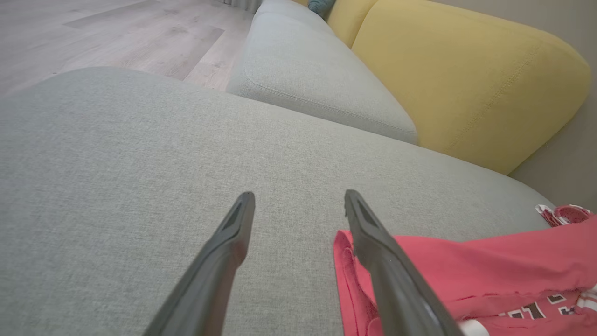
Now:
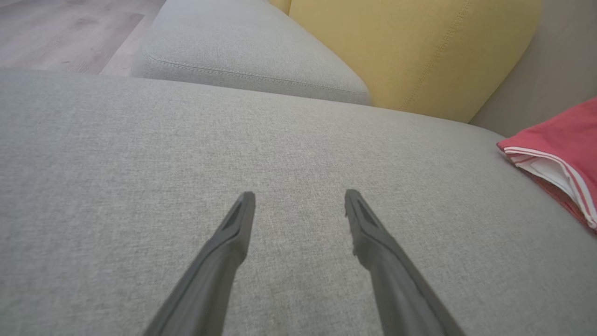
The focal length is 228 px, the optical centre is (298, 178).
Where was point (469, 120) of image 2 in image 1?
[509, 173]
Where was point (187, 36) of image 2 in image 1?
[277, 67]
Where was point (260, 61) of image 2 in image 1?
[330, 94]
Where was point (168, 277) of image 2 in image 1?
[294, 226]
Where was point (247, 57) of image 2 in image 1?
[320, 90]
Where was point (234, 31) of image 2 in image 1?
[311, 66]
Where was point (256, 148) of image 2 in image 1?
[336, 165]
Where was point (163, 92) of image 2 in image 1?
[273, 115]
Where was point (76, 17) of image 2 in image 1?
[171, 25]
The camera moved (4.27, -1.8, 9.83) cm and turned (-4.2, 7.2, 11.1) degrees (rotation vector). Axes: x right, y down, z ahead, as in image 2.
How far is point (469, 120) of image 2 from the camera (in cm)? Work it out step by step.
Match in image 1: (509, 173)
Lens distortion: too large to triangulate
Depth by eye: about 68.3 cm
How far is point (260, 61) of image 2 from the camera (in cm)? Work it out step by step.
Match in image 1: (330, 94)
Lens distortion: small
Without the rotation = (330, 94) rotated by (4.2, -7.2, -11.1) degrees = (283, 73)
Parallax in x = 283 - 260 = 23 px
Pixels from centre = 283 - 298 = -15 px
Depth = (focal length * move right - pixels from centre * move ahead) / parallax = (228 * 4.27 - (-15) * 9.83) / 23 = (973.56 - (-147.45)) / 23 = 1121.01 / 23 = 48.7 cm
